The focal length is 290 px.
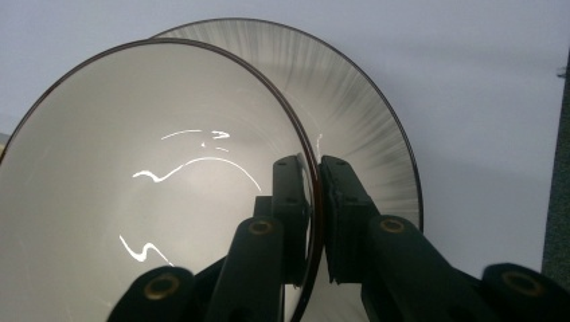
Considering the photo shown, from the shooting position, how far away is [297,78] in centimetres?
14.5

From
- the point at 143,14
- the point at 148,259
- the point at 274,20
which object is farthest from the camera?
the point at 143,14

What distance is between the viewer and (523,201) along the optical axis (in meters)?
0.134

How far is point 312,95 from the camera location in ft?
0.474

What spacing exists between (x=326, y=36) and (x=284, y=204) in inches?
4.92

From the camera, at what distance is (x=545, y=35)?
0.142m

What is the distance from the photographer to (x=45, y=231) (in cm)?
13.1

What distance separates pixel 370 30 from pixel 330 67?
0.146 feet

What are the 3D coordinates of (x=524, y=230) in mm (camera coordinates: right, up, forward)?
(109, -32, 132)

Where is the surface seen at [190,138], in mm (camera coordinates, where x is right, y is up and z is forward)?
(-44, 10, 136)

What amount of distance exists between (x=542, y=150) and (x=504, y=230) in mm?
41

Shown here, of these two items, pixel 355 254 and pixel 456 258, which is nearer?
pixel 355 254

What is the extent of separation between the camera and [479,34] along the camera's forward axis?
149mm

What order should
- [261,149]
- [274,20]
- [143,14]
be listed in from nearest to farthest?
[261,149] → [274,20] → [143,14]

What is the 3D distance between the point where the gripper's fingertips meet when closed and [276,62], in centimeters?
6.5

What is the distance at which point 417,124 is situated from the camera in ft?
0.487

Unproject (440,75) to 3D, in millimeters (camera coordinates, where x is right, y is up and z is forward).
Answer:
(80, 44, 149)

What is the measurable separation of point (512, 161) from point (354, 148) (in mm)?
75

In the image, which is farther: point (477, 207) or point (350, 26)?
point (350, 26)

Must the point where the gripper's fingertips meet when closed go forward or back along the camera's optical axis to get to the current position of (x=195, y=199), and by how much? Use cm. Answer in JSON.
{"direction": "forward", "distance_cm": 3.2}

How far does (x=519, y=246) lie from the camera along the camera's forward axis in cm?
13.2

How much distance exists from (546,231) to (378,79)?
0.343 ft

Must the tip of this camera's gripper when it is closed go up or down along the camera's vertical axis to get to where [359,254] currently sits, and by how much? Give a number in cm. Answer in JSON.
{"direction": "down", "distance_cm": 1.8}

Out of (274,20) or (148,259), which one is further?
(274,20)

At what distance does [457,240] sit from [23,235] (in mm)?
195

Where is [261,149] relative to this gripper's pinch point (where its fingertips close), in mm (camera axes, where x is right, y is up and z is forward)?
(-19, 11, 15)

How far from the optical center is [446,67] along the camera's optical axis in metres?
0.149
